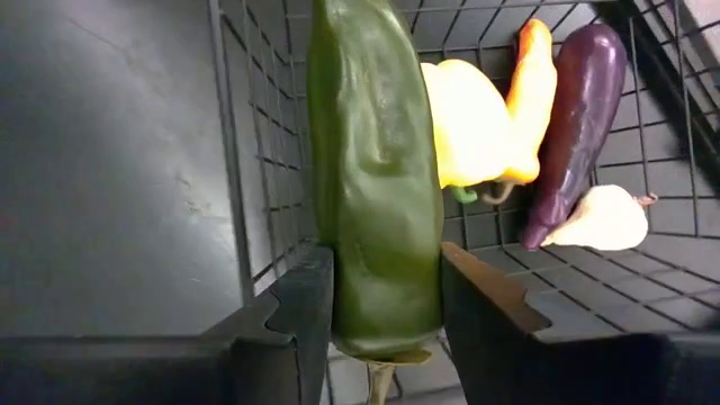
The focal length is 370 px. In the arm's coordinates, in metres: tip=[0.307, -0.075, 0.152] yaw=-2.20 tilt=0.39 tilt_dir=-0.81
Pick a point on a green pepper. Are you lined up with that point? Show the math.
Green pepper: at (375, 180)
Going straight down, the gripper lands at: (393, 264)
Gap right in the image ≈ -0.006 m
Gap up in the image ≈ 0.024 m
Image right, in the arm's axes = (cos(yaw), sin(yaw)) = (cos(-2.20), sin(-2.20)) = (-0.589, -0.808)
Image up, in the arm's axes = (-sin(yaw), cos(yaw)) = (0.808, -0.589)
Move = gap right × image right + gap up × image up = -0.006 × (-0.589, -0.808) + 0.024 × (0.808, -0.589) = (0.023, -0.009) m
Target = tip + move = (0.307, -0.075) + (0.023, -0.009) = (0.330, -0.084) m
Distance to move = √(0.023² + (-0.009)²) = 0.025 m
Lined up (within 0.02 m)? 0.025 ≥ 0.02, so no
